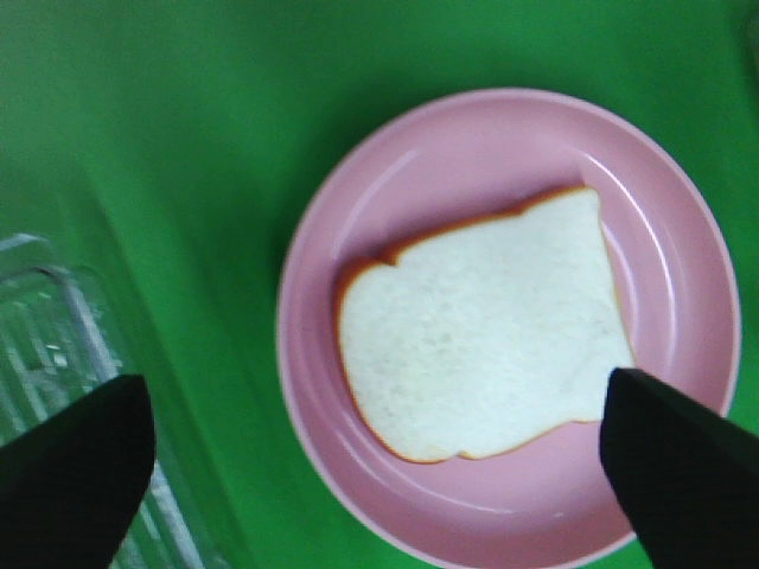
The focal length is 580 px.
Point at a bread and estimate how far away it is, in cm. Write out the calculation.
Position in the image: (480, 331)
Endpoints: (346, 381), (614, 293)
Apparent size = sqrt((614 - 346)**2 + (381 - 293)**2) = 282 px
Actual size ~ 12.8 cm
Depth = focal length * actual size / apparent size = 580 * 12.8 / 282 = 26.3 cm
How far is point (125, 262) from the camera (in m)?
0.257
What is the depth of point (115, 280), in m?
0.257
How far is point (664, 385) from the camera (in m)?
0.109
